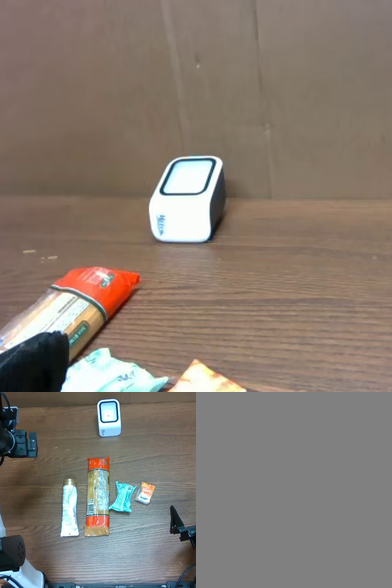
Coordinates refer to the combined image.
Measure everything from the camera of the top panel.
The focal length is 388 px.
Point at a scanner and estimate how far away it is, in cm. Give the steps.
Position in the image: (188, 198)
Endpoints: (150, 199), (225, 199)
Span in pixels = 225 - 150 = 75 px
True span ≈ 11.1 cm
Depth = focal length * true span / span in pixels = 388 * 11.1 / 75 = 57.4 cm
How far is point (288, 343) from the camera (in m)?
0.356
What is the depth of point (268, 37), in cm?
56.2
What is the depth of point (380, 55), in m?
0.531
